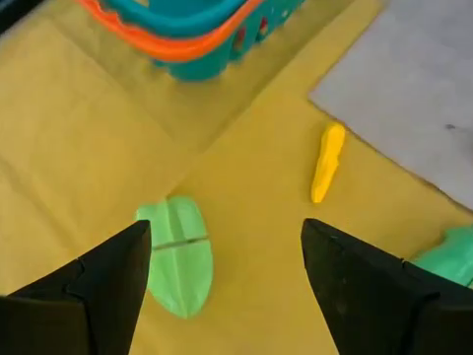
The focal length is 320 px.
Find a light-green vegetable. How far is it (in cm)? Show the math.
Location: (178, 253)
Edge pixels: (168, 199), (188, 317)
Apparent size = √((188 − 168)² + (317 − 199)²) = 120 px
Real size ≈ 7.4 cm
Depth = focal length × real size / apparent size = 320 × 7.4 / 120 = 19.7 cm
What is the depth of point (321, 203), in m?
0.237
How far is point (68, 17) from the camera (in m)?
0.299
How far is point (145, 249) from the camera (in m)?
0.094
